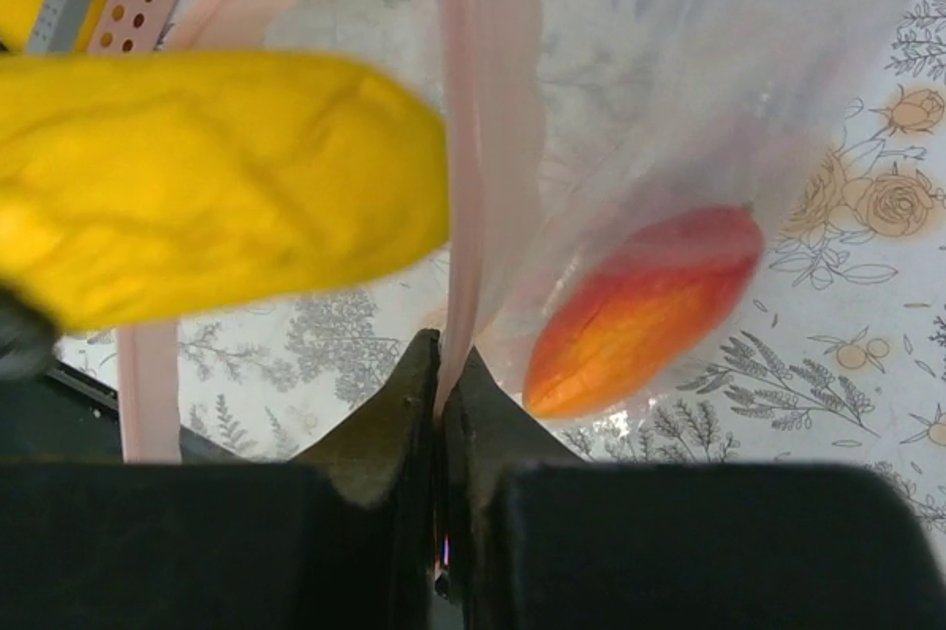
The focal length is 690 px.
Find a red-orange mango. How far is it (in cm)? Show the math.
Position in the image: (639, 307)
Edges: (599, 264), (677, 356)
Size in the image = sqrt((677 - 599)^2 + (356 - 264)^2) = 121 px
Physical size ≈ 5.0 cm
Distance = focal length * physical size / size in the image = 690 * 5.0 / 121 = 28.5 cm
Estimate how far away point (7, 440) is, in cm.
42.5
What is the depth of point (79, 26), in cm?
31.0
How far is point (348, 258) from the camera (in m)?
0.119
